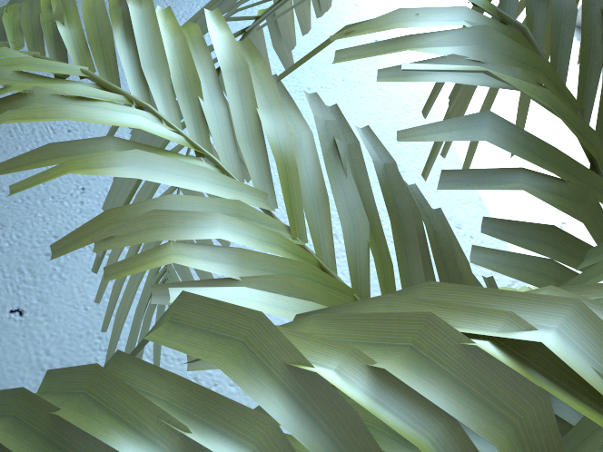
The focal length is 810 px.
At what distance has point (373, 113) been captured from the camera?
138 cm

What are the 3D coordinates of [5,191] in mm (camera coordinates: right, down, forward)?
(-397, -46, 1076)

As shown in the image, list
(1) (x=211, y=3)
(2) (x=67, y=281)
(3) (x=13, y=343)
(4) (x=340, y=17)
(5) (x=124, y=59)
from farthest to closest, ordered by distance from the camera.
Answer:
(4) (x=340, y=17) > (2) (x=67, y=281) > (3) (x=13, y=343) > (1) (x=211, y=3) > (5) (x=124, y=59)

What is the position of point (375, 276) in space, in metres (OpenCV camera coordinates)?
(0.10, 0.07, 1.11)

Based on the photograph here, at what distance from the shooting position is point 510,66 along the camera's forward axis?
1.11 feet

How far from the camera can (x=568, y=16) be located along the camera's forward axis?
14.6 inches

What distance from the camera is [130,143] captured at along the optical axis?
34cm

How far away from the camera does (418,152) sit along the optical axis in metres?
1.32

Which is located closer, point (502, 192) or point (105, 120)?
point (105, 120)

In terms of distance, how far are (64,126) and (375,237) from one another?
0.93 m

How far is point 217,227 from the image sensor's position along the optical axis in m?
0.32

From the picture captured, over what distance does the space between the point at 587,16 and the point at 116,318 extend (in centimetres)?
51

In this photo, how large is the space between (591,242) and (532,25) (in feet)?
3.13

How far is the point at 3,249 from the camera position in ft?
3.31

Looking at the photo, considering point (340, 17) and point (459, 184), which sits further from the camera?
point (340, 17)

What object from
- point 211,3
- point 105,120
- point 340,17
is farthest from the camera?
point 340,17

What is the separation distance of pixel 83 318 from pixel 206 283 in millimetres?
685

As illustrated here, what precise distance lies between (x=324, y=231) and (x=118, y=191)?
0.31 m

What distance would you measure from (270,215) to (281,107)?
0.05m

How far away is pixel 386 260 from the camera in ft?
1.15

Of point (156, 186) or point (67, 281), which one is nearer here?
point (156, 186)

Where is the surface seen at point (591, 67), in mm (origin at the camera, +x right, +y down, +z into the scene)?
(130, -71, 367)

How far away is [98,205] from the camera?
109 centimetres
